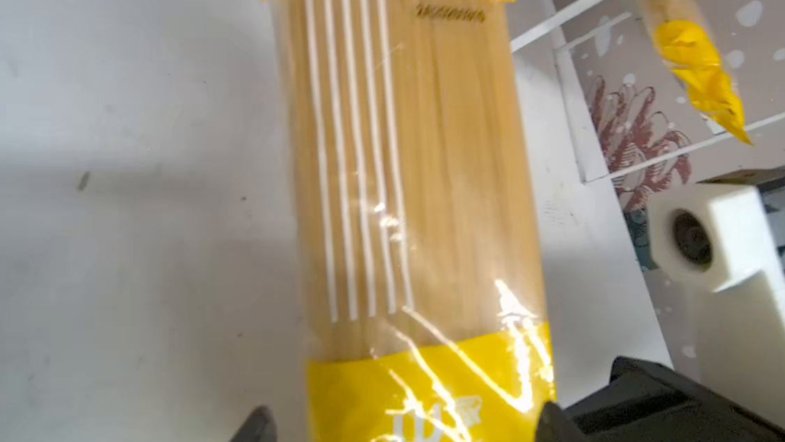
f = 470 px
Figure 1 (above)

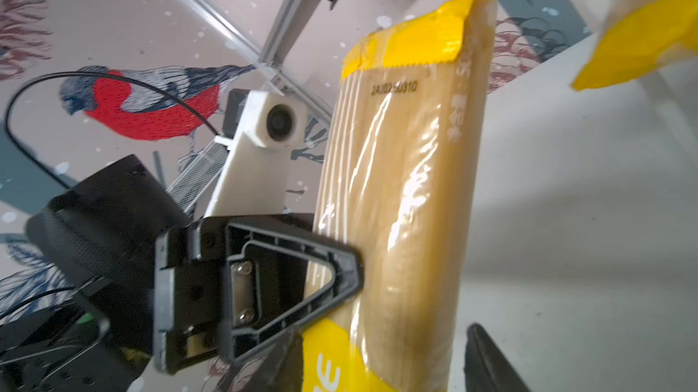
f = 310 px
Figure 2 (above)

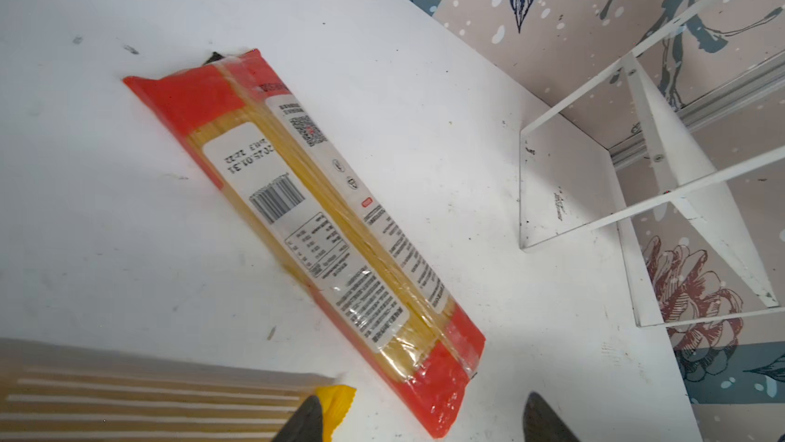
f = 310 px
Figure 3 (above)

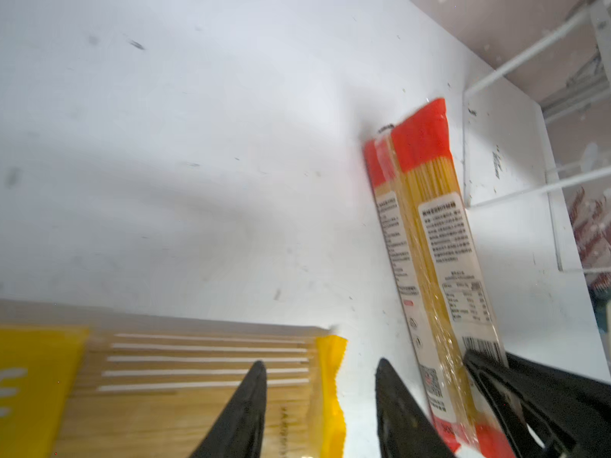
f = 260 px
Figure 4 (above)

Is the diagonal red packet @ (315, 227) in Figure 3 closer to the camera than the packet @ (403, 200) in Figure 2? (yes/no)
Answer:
No
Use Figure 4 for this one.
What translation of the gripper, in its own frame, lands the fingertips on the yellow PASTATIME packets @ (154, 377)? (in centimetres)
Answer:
Left 8.1 centimetres; down 3.3 centimetres; forward 2.2 centimetres
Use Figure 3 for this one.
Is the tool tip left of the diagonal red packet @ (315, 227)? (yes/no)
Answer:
No
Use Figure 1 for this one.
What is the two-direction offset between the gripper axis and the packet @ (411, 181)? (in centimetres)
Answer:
Right 0.3 centimetres; up 2.4 centimetres
